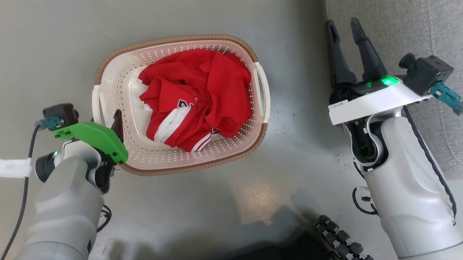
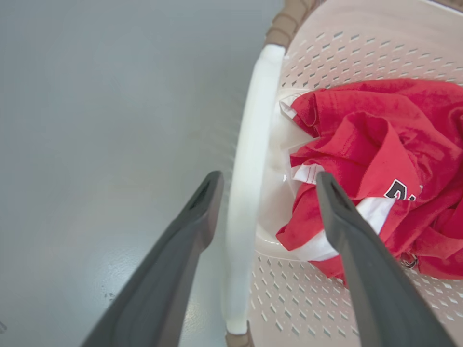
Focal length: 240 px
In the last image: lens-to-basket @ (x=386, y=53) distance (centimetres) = 14.6
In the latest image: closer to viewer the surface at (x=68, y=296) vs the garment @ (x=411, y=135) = garment @ (x=411, y=135)
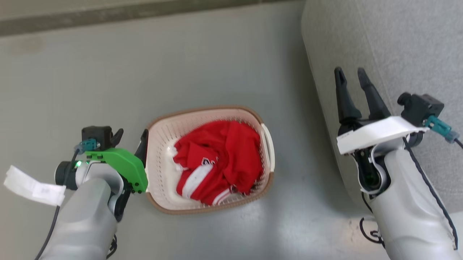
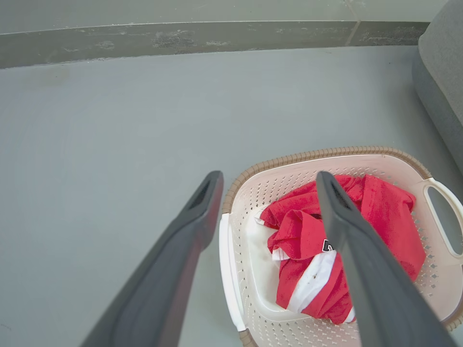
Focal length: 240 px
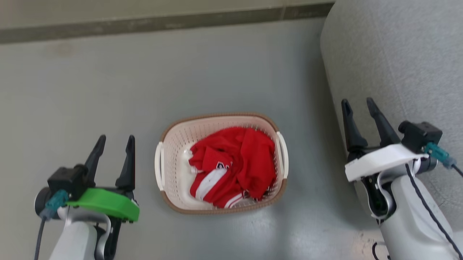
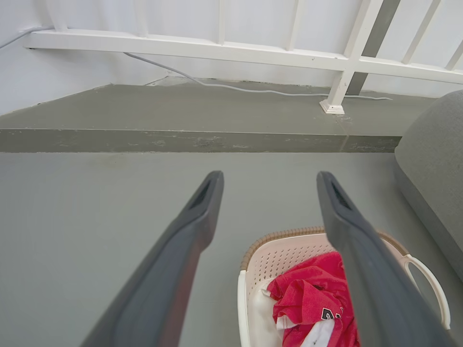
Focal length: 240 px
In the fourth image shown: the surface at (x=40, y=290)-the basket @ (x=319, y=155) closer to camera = basket @ (x=319, y=155)
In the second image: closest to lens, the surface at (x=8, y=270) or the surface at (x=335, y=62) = surface at (x=335, y=62)
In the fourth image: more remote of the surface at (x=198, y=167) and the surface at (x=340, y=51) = surface at (x=340, y=51)
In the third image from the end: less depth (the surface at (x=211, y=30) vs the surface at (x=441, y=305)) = surface at (x=441, y=305)
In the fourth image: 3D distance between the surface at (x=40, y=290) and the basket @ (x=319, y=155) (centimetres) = 43.5
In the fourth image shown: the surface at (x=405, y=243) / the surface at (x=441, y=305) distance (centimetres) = 7.8
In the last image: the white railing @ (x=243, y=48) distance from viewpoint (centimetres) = 60.8
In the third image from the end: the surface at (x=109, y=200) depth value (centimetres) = 40.8
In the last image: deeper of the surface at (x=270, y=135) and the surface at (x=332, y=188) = surface at (x=270, y=135)
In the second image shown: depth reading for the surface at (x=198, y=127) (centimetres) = 23.9
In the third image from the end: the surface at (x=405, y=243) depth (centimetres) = 27.6
